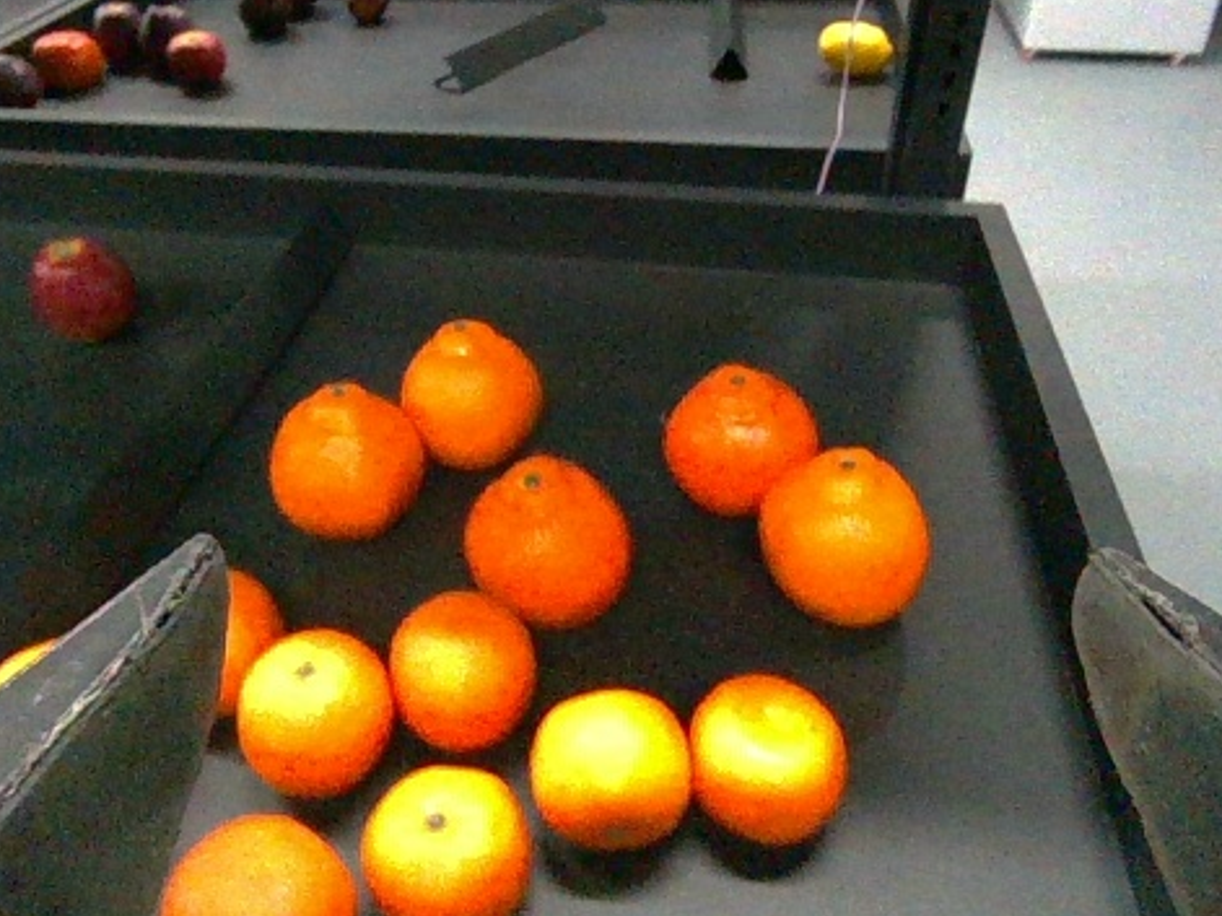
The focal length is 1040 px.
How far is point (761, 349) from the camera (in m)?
0.858
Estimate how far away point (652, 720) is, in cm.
49.6
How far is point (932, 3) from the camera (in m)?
0.900
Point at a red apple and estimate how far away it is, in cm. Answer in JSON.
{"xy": [84, 286], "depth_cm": 87.4}
